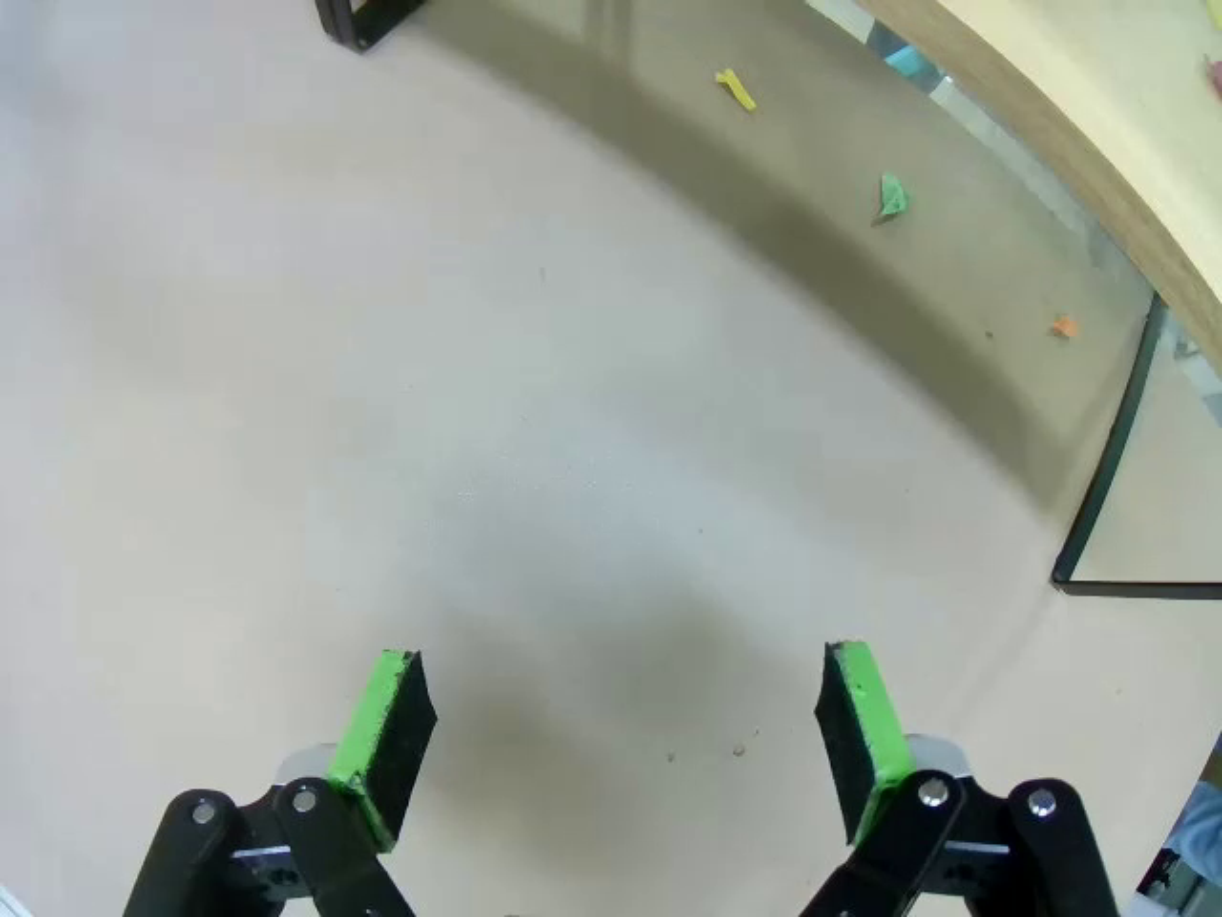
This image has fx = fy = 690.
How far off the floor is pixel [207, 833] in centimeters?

16.2 cm

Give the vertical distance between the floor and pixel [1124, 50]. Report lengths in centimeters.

16.2 cm

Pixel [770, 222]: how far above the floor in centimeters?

0.0 cm

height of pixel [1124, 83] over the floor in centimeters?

16.2 cm

